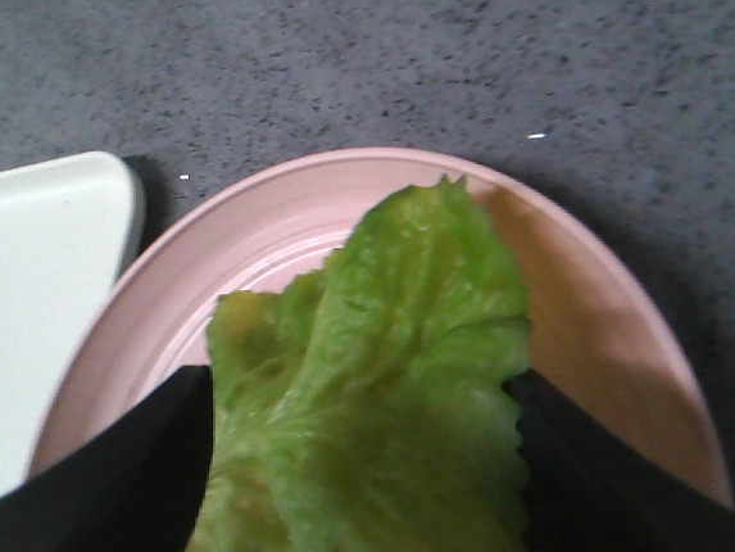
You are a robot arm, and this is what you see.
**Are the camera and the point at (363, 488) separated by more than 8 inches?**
no

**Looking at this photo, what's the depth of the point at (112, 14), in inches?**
The camera is 13.4 inches from the point at (112, 14).

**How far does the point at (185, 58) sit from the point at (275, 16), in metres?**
About 0.050 metres apart.

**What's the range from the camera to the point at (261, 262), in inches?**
Its depth is about 8.1 inches.

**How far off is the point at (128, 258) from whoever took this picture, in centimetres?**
About 24.8 centimetres.

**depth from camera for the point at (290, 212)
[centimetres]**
Estimated at 20.3 centimetres.

